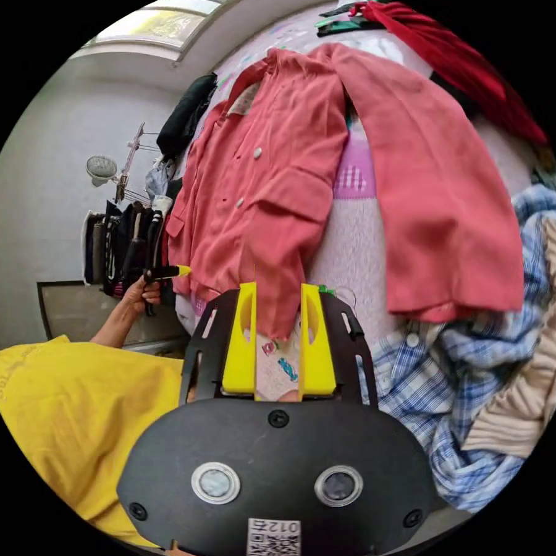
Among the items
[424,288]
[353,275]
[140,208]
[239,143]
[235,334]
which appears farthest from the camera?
[140,208]

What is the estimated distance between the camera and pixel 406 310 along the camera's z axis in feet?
0.395

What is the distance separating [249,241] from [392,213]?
0.528 ft

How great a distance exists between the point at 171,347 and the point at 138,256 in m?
1.909

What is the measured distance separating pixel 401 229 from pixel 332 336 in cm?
11.6

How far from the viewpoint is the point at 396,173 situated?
134mm

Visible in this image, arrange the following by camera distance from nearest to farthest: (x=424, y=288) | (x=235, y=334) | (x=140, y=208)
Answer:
(x=235, y=334) → (x=424, y=288) → (x=140, y=208)

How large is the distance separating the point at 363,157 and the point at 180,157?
1.027m

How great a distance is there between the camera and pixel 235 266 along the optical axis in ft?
1.029

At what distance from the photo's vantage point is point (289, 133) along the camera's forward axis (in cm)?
22.5

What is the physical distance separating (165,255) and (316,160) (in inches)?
24.39

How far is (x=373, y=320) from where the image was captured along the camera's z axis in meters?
0.166

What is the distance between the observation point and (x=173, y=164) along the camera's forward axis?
2.551 ft

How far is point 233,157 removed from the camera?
0.350 m

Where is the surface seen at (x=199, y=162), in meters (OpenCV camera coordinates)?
(-0.225, -0.335, 0.406)

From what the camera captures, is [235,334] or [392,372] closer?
[235,334]

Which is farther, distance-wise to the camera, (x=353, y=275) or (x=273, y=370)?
(x=273, y=370)

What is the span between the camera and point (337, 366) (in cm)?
6.5

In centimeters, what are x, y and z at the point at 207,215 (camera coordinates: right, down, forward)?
(-18.4, -16.5, 41.6)

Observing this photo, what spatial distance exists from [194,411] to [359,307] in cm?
18.0

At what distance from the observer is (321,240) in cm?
21.2

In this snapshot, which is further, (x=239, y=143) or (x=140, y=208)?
(x=140, y=208)

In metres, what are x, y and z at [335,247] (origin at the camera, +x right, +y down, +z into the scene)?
(0.069, -0.037, 0.200)
